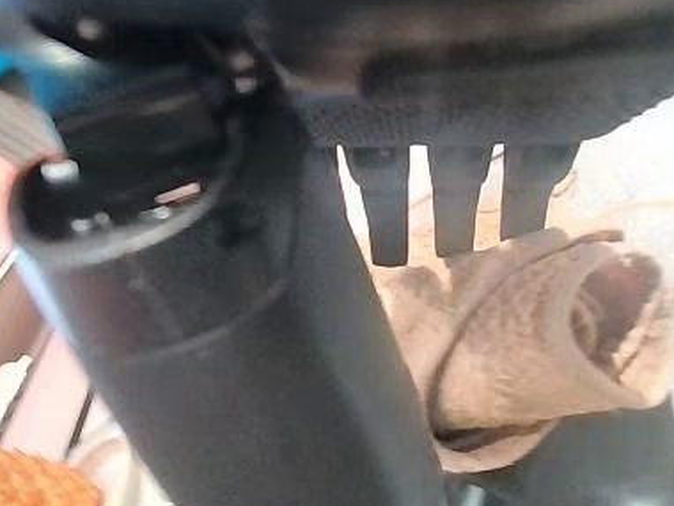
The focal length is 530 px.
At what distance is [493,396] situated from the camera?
0.145 metres

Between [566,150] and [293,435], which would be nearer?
[293,435]

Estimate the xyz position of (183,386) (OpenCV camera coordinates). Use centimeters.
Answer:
(-1.7, 1.5, 6.3)

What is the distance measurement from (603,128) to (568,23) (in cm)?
1.8

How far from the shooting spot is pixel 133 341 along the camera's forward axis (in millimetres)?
61

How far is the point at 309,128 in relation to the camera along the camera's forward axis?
66 mm

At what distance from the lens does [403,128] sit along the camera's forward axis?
6.5 cm

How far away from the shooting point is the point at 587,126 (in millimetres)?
62

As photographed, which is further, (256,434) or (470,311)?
(470,311)

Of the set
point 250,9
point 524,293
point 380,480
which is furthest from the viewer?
point 524,293

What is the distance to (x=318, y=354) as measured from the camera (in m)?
0.065

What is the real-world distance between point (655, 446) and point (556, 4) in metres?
0.138

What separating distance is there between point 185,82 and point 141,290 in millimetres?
22

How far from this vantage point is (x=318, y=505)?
74 mm

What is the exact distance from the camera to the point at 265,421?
6.7 centimetres

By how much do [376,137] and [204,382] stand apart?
0.036m

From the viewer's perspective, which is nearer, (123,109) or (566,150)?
(123,109)

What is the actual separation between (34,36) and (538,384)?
0.126 metres

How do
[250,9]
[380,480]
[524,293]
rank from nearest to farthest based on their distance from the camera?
1. [250,9]
2. [380,480]
3. [524,293]

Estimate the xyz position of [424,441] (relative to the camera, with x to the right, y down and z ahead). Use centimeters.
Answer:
(1.4, 3.1, 8.4)

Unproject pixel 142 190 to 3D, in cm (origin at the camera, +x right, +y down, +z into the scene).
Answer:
(-2.0, -0.6, 6.1)

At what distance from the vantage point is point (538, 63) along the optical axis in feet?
0.171
